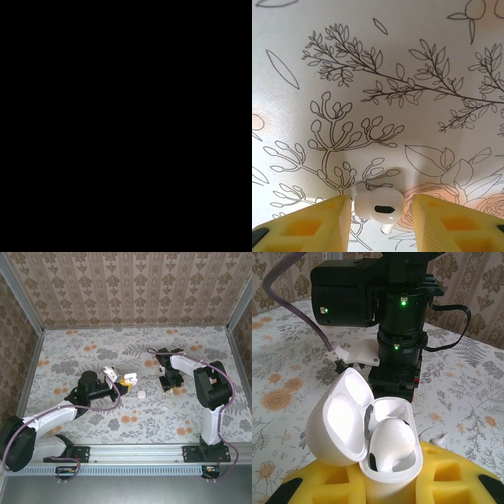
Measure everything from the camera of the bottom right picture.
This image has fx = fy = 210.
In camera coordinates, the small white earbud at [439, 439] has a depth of 31.6 centimeters.
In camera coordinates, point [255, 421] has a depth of 30.6 centimeters.
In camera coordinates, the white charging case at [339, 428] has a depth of 6.4 centimeters.
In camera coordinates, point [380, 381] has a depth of 26.8 centimeters.
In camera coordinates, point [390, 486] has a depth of 6.0 centimeters.
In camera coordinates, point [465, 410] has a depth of 37.5 centimeters.
